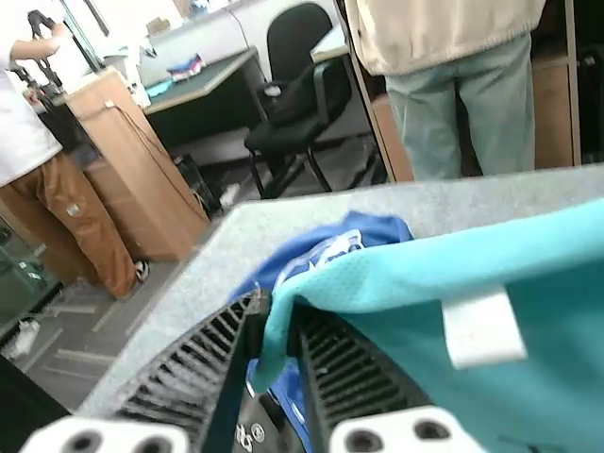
How far would I have to move to get from the spot at pixel (212,323) to the spot at pixel (443,134) in a straight line? Use a full sentence. Taking depth into account, the spot at pixel (212,323) and the spot at pixel (443,134) are 1.1 meters apart.
camera to the spot at pixel (435,174) distance pls
Use a full sentence. From the viewpoint of this photo, the spot at pixel (435,174) is 1.2 meters away.
Compute the depth of the spot at pixel (212,323) in camera coordinates. Use a full sentence. The distance from the camera to the spot at pixel (212,323) is 0.1 meters.
Less than 0.9 meters from the camera: is that where the spot at pixel (218,80) is? Reply YES or NO. NO
Tell me the distance between the spot at pixel (218,80) and the spot at pixel (377,107). Use a full sentence. The estimated distance from the spot at pixel (377,107) to the spot at pixel (218,80) is 1.1 meters.
